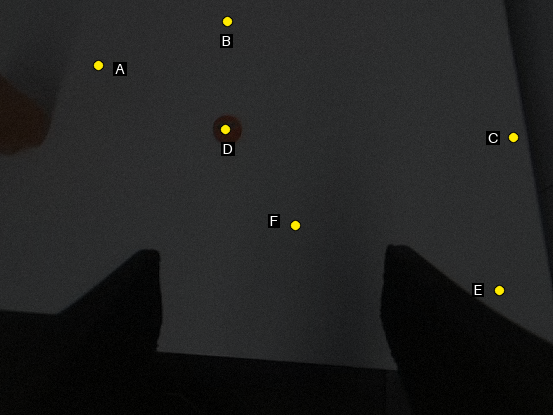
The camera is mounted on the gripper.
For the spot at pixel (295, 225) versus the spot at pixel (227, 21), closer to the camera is the spot at pixel (295, 225).
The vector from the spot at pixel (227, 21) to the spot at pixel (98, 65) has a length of 0.155 metres.
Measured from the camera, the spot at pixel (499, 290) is 0.408 metres away.
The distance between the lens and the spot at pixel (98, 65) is 0.475 metres.
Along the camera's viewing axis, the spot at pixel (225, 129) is 0.445 metres out.
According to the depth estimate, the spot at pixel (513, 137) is 0.464 metres from the camera.
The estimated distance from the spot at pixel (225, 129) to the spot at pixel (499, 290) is 0.313 metres.
